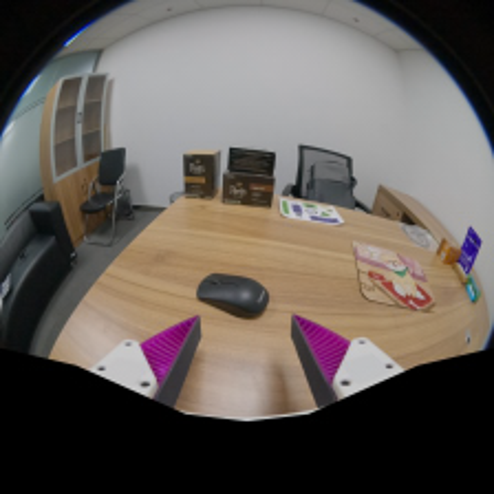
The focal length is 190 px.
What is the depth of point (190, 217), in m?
0.491
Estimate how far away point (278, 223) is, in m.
0.497
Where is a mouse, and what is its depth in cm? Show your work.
Position in the image: (237, 296)
Opposite edges: (226, 309), (240, 276)
Apparent span = sqrt((240 - 226)^2 + (309 - 276)^2) = 36 px
True span ≈ 5.2 cm
Distance = focal length * true span / apparent span = 190 * 5.2 / 36 = 27.4 cm
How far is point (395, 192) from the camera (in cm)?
109.3
